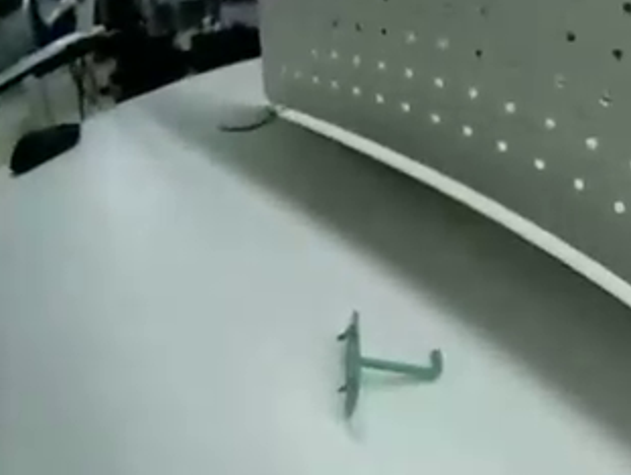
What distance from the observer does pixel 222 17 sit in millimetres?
2649

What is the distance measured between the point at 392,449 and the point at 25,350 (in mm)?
208

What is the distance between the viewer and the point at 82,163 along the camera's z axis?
404 millimetres

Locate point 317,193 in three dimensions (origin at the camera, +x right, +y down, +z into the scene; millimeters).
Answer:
(1, -30, 290)

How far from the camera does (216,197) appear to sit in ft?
0.983

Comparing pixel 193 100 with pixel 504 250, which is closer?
pixel 504 250

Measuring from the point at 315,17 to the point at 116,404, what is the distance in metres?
0.302

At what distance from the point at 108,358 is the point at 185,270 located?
0.219 feet

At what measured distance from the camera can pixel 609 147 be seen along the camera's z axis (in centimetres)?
17.5

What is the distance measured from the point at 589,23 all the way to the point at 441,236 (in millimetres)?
149

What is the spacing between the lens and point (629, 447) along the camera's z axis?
0.125 meters

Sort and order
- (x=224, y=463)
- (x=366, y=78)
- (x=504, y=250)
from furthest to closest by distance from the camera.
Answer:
1. (x=366, y=78)
2. (x=504, y=250)
3. (x=224, y=463)

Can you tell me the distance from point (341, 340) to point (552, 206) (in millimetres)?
142

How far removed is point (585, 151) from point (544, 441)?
0.483 ft

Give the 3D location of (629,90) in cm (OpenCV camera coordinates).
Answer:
(13.9, -8.1, 15.5)

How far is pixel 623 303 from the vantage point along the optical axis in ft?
0.626

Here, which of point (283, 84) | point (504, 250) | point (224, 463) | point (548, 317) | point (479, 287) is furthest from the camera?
point (283, 84)

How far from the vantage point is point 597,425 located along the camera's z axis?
137 millimetres

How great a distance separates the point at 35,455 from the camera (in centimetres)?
14.8

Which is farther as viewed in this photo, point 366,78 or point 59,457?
point 366,78

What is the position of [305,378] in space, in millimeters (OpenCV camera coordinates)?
(-5, 58, 171)

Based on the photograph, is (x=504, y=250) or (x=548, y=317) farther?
(x=504, y=250)

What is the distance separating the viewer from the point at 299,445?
5.76 inches
